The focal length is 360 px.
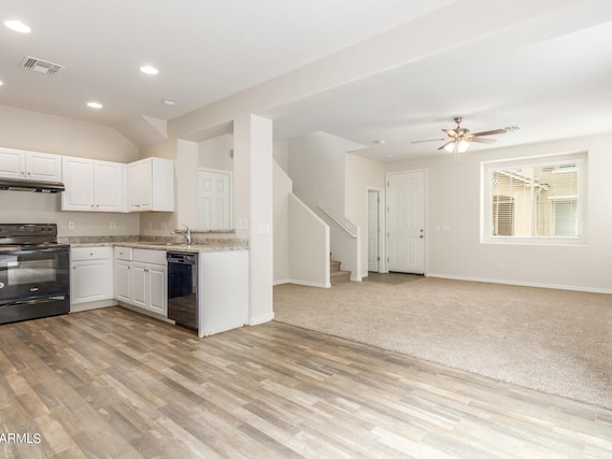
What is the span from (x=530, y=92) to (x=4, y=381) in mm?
5664

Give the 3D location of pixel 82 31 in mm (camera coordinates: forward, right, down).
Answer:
(2875, -1792, -1586)

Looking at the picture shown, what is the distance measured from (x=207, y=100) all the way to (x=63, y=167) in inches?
86.9

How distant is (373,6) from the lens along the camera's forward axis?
2.52m

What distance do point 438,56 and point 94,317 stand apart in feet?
15.3

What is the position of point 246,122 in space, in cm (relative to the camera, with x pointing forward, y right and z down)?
(406, -67, -122)

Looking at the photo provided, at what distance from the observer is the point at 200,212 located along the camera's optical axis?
544 cm

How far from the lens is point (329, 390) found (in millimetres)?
2414

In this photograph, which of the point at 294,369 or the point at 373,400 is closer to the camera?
the point at 373,400

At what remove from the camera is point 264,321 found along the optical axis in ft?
13.6

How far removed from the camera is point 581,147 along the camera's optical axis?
6.09m

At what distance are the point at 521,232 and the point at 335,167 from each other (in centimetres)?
392

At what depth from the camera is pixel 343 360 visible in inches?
117

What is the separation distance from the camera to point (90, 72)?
11.9 feet

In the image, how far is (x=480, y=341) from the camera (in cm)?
344

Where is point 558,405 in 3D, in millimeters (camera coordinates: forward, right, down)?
(2229, 1594, 1112)

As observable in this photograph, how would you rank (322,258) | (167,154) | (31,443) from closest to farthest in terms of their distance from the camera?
(31,443)
(167,154)
(322,258)

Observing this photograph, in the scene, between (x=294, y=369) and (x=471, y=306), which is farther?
(x=471, y=306)

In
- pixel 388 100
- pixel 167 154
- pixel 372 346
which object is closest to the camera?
pixel 372 346

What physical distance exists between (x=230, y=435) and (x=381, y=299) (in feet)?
12.7

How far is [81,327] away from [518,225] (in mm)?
7447

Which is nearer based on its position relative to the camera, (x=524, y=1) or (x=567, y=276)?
(x=524, y=1)

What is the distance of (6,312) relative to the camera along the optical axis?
4076mm
